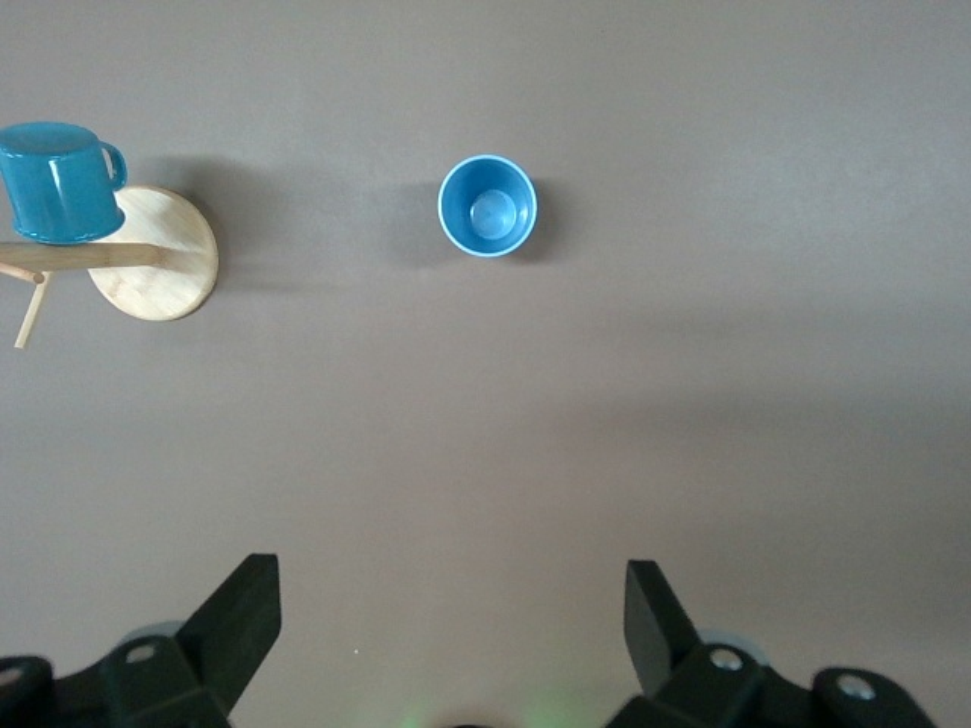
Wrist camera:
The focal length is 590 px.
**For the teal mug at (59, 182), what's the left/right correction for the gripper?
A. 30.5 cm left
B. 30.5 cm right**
A

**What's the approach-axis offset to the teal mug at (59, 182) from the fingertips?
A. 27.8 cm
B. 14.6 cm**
A

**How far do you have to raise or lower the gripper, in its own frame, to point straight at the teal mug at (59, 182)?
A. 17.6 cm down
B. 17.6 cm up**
B

